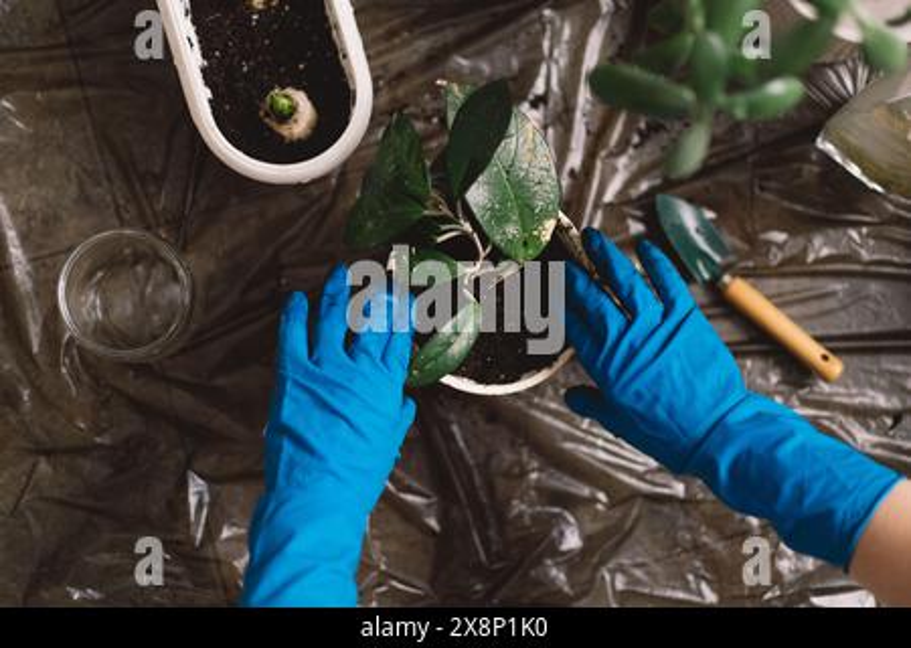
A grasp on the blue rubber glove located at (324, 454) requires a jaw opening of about 91mm.
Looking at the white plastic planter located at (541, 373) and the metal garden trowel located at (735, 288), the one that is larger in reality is the metal garden trowel.
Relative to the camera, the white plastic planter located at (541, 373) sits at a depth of 923mm.
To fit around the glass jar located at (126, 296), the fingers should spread 104mm.
